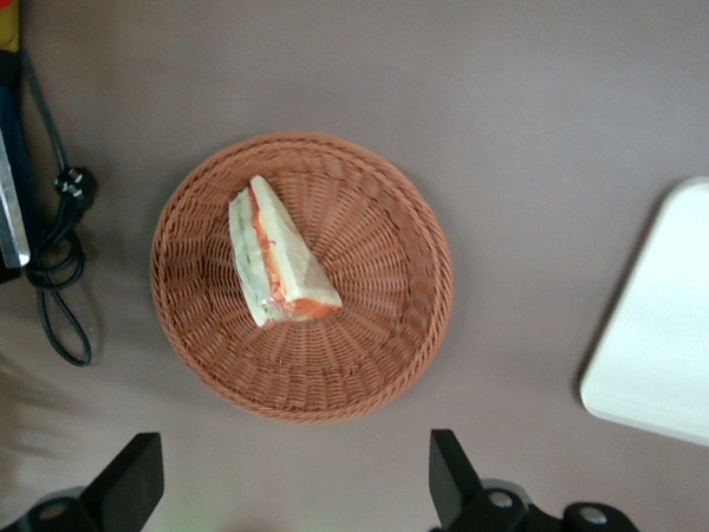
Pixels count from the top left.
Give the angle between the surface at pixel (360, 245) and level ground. 3°
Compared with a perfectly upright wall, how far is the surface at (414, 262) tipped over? 27°
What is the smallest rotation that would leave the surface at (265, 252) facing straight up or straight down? 50°
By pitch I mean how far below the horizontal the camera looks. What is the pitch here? 74°
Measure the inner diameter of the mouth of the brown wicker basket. 10.8 inches
